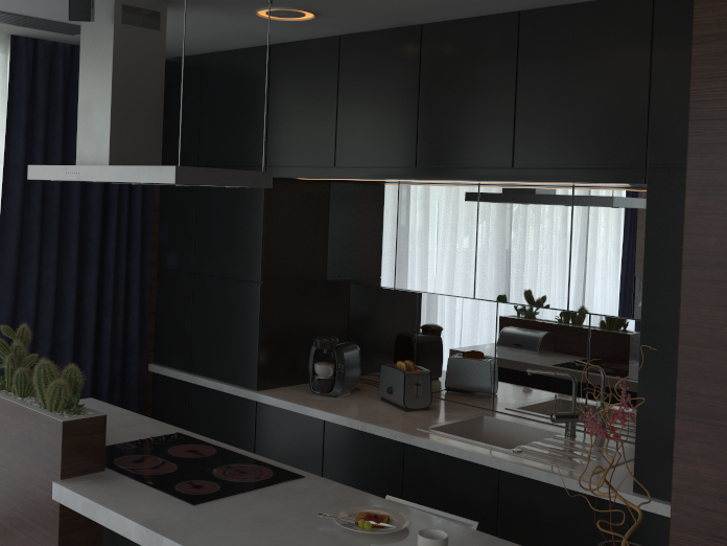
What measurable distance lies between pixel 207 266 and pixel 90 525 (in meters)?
1.98

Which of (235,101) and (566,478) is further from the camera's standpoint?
(235,101)

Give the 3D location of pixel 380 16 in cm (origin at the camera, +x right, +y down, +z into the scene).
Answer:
(7, -109, 387)

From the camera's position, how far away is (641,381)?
3.38m

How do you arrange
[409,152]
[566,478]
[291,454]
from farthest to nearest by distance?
1. [291,454]
2. [409,152]
3. [566,478]

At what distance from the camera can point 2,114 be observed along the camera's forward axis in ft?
15.4

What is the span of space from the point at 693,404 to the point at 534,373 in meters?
2.79

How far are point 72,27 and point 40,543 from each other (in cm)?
239

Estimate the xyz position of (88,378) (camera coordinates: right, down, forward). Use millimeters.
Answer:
(-1538, 586, 5129)

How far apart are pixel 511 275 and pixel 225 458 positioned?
62.2 inches

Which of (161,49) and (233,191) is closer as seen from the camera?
(161,49)

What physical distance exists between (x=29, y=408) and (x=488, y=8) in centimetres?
233

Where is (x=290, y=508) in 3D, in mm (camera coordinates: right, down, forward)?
(-238, 762, 3043)

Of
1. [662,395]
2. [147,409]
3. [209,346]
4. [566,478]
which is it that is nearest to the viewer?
[662,395]

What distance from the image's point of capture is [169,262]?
5.29m

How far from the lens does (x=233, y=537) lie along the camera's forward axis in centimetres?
277

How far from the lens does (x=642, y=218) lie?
3861 millimetres

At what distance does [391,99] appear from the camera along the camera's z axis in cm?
412

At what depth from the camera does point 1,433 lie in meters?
3.49

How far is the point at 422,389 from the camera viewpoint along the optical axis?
4539 mm

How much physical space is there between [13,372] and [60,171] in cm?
81

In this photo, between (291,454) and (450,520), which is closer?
(450,520)

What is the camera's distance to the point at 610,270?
3968mm
